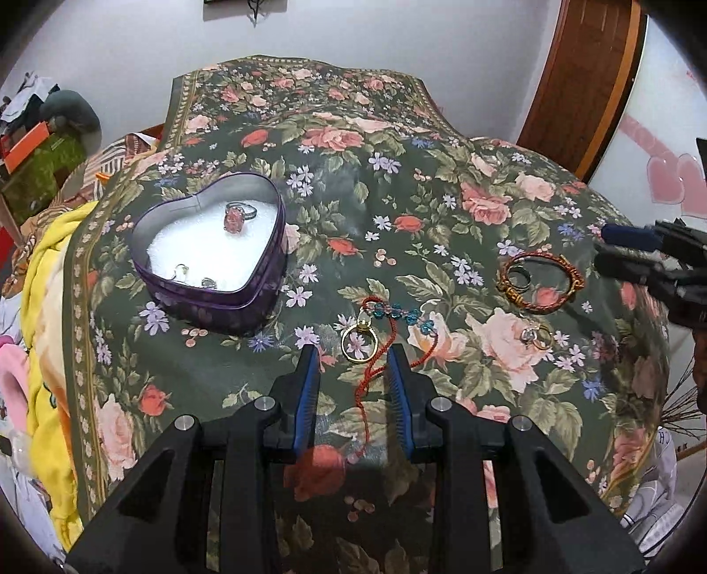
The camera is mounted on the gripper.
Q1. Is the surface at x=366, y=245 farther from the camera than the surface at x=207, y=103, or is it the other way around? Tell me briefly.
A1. Farther: the surface at x=207, y=103

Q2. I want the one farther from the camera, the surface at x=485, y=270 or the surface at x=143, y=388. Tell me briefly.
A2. The surface at x=485, y=270, by depth.

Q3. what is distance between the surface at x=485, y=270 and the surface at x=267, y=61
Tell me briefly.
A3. Estimated: 817 millimeters.

